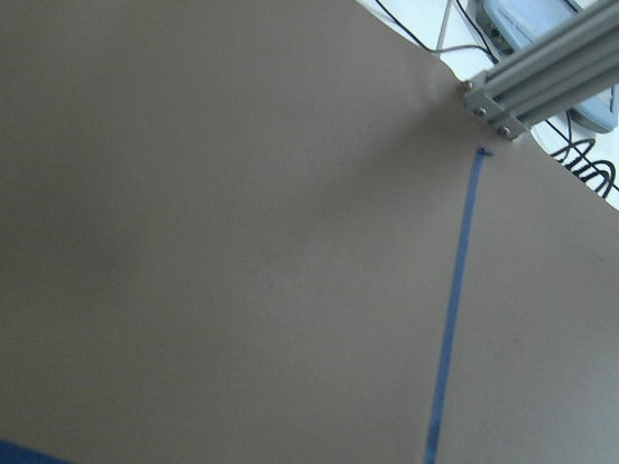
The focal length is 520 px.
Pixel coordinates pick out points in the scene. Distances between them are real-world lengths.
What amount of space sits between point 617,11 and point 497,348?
261 mm

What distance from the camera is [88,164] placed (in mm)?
278

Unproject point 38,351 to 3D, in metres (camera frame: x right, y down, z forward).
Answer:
(-0.126, 0.056, 0.241)

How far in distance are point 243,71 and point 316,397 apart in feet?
0.719

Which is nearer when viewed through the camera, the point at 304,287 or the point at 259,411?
the point at 259,411

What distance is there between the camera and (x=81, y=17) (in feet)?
0.987

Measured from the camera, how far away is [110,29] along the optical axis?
309mm

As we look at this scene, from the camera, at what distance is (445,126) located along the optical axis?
45.9 centimetres

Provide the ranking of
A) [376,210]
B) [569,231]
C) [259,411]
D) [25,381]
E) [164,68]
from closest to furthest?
[25,381], [259,411], [164,68], [376,210], [569,231]

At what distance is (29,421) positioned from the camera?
231 mm

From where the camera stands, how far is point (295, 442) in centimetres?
29.8

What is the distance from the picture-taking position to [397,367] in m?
0.353

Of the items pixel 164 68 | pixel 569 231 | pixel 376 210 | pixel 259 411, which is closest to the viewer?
pixel 259 411

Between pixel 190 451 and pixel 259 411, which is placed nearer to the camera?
pixel 190 451

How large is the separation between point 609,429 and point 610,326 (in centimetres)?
9.8

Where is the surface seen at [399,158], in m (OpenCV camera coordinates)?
(0.072, -0.058, 0.415)

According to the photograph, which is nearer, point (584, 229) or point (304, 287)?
point (304, 287)

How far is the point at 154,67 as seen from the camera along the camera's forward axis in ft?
1.042

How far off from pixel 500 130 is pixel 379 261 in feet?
0.687

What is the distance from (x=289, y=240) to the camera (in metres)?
0.335

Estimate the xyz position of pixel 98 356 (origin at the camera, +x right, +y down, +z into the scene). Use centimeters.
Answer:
(-10.3, 6.1, 25.3)

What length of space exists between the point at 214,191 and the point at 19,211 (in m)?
0.107

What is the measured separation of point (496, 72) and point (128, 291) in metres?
0.361
